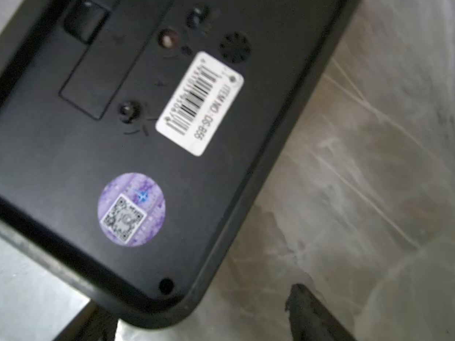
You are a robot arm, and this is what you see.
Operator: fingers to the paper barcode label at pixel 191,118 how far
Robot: 6.4 cm
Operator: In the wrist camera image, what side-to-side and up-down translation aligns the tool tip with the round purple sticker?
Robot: 2.6 cm to the left, then 3.6 cm up
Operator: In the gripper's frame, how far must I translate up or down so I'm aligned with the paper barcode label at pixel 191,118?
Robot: 5.9 cm up
